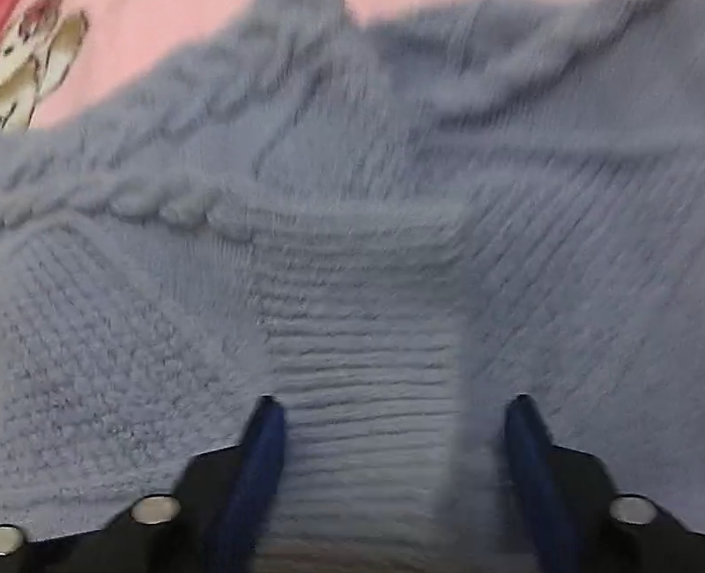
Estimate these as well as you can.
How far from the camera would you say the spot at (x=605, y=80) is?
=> The camera is 14.3 centimetres from the spot at (x=605, y=80).
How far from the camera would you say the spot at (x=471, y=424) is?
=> The camera is 13.0 centimetres from the spot at (x=471, y=424).
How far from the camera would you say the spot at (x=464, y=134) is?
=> The camera is 16.6 centimetres from the spot at (x=464, y=134).
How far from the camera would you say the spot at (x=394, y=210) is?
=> The camera is 14.3 centimetres from the spot at (x=394, y=210).
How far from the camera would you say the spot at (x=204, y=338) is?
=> The camera is 15.1 centimetres from the spot at (x=204, y=338).
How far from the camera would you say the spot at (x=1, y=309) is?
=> The camera is 16.3 centimetres from the spot at (x=1, y=309).
